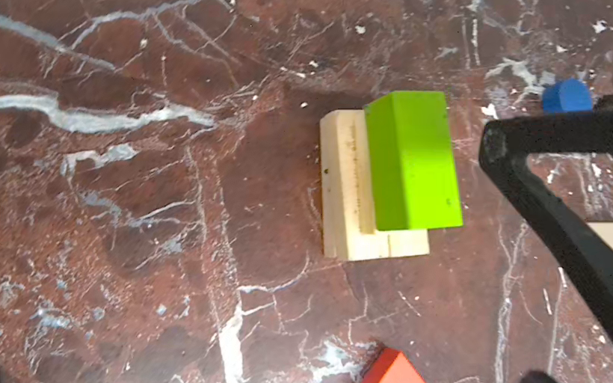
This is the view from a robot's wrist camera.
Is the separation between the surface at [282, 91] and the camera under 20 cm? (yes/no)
no
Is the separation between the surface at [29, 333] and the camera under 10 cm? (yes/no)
no
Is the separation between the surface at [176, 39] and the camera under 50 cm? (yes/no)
yes
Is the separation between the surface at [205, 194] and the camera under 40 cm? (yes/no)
yes
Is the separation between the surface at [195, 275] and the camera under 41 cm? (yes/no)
yes
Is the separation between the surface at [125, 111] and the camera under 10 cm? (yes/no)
no
